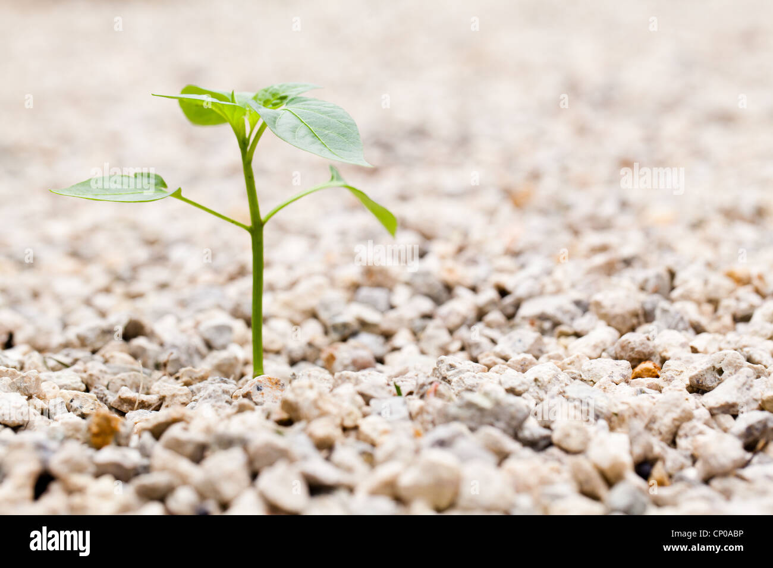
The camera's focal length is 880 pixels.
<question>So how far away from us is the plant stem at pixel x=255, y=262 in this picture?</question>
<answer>Looks like 29.3 cm.</answer>
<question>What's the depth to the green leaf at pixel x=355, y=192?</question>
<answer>I'd say 26.9 cm.</answer>
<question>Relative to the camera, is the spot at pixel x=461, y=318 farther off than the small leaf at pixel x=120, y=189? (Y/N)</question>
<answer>Y</answer>
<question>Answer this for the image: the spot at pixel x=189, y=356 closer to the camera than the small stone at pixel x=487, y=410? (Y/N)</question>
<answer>N</answer>
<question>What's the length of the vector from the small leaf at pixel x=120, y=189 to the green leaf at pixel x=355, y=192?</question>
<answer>Estimated: 7.2 cm.</answer>
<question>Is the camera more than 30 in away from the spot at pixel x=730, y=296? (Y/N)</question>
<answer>N</answer>
